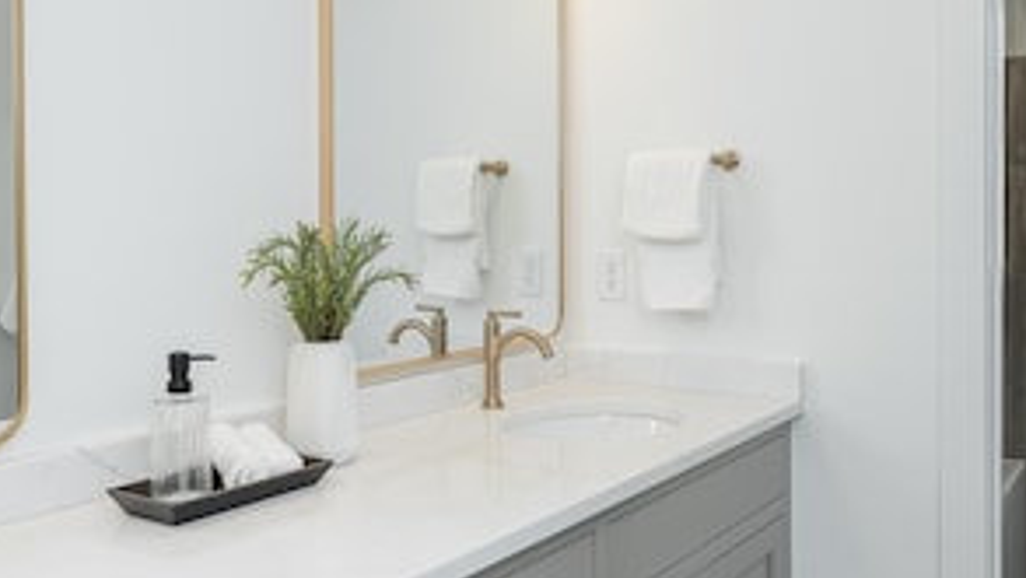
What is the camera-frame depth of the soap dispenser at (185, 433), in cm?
146.6
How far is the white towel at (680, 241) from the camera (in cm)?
230.5
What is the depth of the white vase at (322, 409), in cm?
169.2
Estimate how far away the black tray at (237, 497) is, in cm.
141.7
